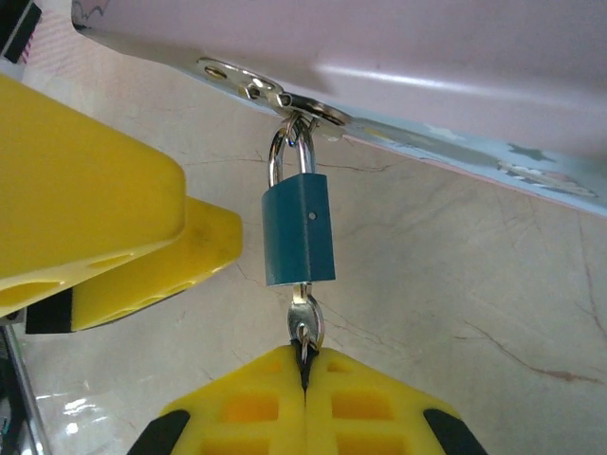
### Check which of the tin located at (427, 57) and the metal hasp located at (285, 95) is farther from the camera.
the metal hasp

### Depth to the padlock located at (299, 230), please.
approx. 8.3 centimeters

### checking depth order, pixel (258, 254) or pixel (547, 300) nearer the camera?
pixel (547, 300)

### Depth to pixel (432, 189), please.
approx. 11.1 centimeters

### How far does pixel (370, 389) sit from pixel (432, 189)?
approx. 6.4 centimeters

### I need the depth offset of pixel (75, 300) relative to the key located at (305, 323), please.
approx. 3.3 centimeters

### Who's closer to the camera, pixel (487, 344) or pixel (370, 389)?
pixel (370, 389)

